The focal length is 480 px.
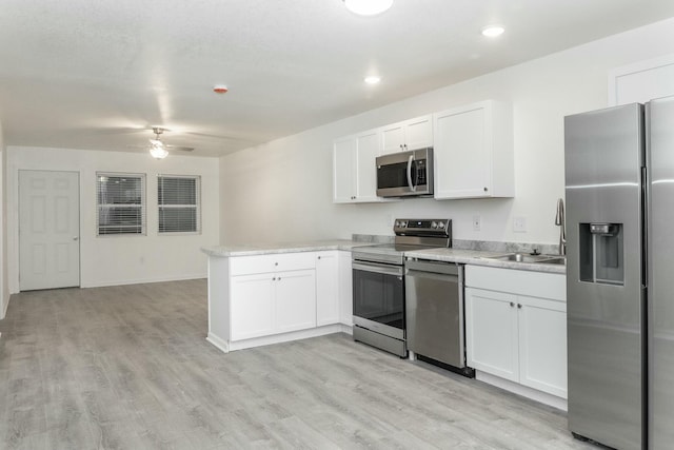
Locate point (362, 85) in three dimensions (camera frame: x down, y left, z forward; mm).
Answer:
(-1224, -227, 4188)

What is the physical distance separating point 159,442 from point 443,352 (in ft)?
6.50

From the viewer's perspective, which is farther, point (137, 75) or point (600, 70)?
point (137, 75)

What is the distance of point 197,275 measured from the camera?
8992mm

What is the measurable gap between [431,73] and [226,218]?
5.87m

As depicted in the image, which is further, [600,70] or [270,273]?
[270,273]

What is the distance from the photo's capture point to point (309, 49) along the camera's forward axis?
10.7 feet

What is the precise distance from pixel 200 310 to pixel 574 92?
4.72m

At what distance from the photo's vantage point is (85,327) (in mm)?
5105

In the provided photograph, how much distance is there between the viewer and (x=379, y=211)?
507 centimetres

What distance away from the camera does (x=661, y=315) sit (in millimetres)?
2105

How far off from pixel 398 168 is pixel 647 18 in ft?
6.68

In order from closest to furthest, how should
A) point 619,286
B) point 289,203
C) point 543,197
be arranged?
point 619,286 < point 543,197 < point 289,203

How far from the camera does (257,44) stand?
3160 mm

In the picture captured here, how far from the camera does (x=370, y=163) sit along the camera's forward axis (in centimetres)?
463

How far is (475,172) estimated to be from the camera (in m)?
3.61

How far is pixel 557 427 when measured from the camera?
2602 mm

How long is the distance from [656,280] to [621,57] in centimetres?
165

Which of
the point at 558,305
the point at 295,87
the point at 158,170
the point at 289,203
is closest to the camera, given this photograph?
the point at 558,305

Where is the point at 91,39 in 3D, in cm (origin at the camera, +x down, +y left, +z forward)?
(-118, 156, 302)

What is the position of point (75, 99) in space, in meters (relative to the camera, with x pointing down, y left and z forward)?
(-1.18, 2.47, 4.49)

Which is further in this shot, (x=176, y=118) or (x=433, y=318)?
(x=176, y=118)

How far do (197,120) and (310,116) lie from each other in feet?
4.42
